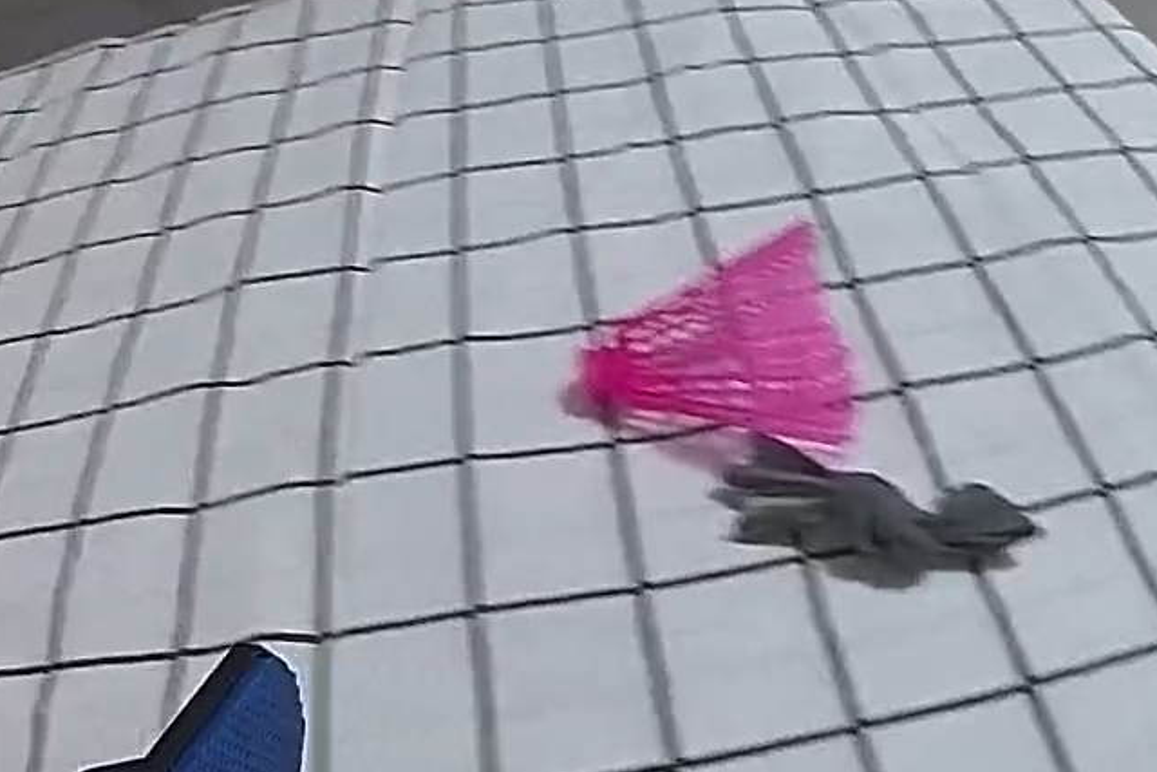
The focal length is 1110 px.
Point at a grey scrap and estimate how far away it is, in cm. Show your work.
Position in the image: (789, 505)
Edge pixels: (721, 485), (1010, 548)
Size in the image = √((1010 - 721)² + (548 - 485)²) = 296 px
Real size ≈ 7.2 cm
Distance from the camera = focal length × real size / size in the image = 1110 × 7.2 / 296 = 27.0 cm
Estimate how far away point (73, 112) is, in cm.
44.4
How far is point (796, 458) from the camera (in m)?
0.266
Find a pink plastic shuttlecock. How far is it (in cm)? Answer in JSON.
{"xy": [738, 349], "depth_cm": 27.6}
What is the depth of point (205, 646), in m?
0.239
